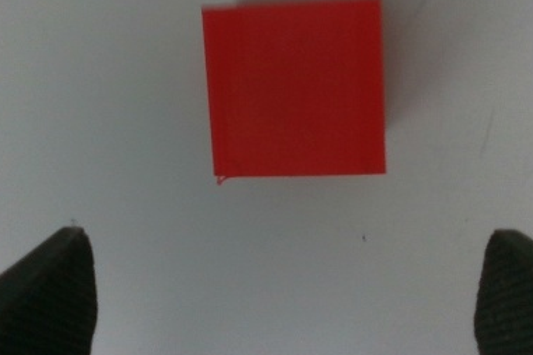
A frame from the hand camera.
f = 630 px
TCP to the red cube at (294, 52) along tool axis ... 0.069 m.
